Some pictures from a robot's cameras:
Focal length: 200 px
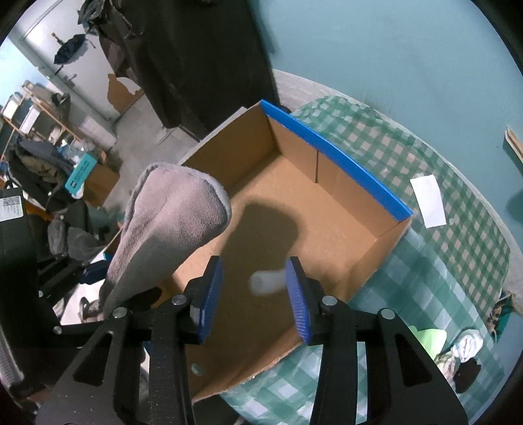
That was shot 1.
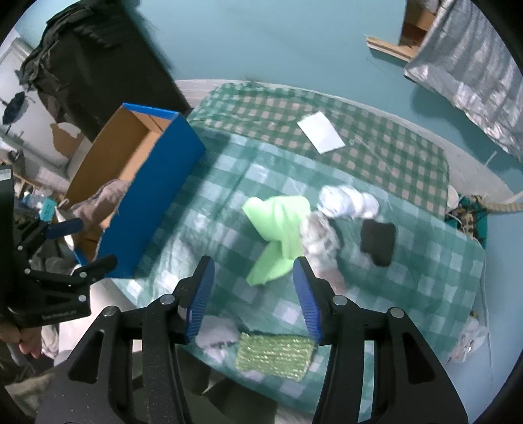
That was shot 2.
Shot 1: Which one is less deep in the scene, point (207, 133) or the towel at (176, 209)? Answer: towel at (176, 209)
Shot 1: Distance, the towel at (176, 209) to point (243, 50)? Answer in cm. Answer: 82.7
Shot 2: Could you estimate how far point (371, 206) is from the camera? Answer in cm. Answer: 25.5
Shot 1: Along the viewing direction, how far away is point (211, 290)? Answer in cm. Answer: 8.8
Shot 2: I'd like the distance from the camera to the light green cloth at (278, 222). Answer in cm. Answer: 29.4
